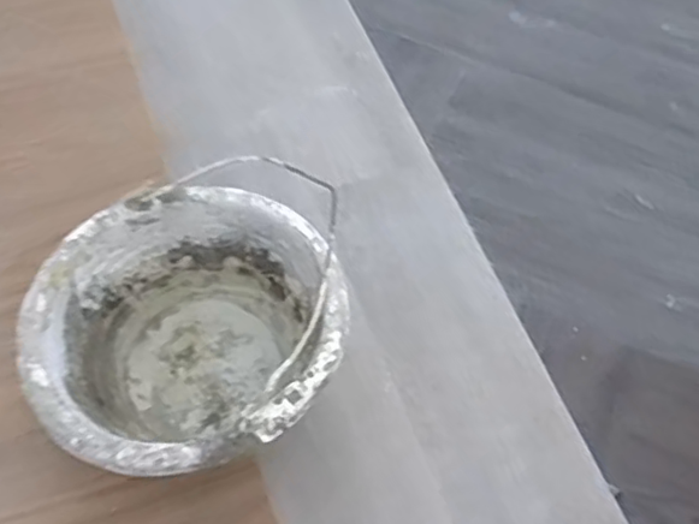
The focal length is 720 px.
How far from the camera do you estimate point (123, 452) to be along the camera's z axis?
52.5cm

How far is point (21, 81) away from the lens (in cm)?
91.2

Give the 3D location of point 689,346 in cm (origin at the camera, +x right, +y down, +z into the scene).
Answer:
(35.9, 9.0, 78.1)

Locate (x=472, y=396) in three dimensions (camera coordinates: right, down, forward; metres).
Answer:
(0.123, 0.135, 0.732)

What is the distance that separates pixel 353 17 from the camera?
100.5 cm

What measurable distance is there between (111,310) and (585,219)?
54.1 cm

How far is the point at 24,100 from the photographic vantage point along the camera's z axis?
2.950 feet

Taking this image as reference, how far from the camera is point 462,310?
0.783 m

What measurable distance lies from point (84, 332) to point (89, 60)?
456mm

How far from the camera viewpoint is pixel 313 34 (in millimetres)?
976

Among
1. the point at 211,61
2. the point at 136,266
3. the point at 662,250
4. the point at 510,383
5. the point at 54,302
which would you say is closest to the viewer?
the point at 54,302

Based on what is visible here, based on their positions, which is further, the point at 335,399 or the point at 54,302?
the point at 335,399

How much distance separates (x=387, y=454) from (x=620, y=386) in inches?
10.00

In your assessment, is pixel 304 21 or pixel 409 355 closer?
pixel 409 355

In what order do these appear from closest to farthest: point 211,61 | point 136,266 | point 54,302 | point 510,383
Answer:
point 54,302
point 136,266
point 510,383
point 211,61

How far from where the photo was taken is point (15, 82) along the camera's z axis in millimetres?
910

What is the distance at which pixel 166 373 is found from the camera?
0.703 meters

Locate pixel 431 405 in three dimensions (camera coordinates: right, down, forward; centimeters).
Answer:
(8.1, 14.3, 72.1)

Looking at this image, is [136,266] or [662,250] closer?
[136,266]

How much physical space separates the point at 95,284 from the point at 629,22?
2.665 feet

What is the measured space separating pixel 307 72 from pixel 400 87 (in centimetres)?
12.2

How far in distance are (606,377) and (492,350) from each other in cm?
11.8

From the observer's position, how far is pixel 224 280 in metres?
0.722
